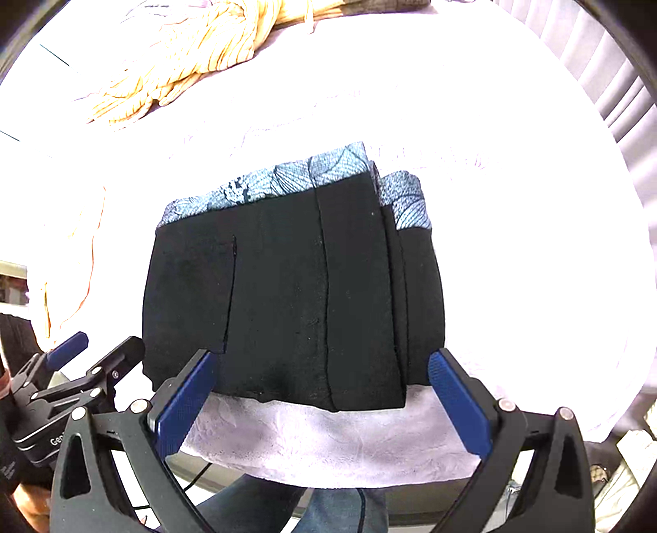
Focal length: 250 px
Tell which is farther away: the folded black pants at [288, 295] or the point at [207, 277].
The point at [207, 277].
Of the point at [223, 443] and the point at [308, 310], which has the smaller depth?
The point at [308, 310].
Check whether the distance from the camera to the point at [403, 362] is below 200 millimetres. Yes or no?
Yes.
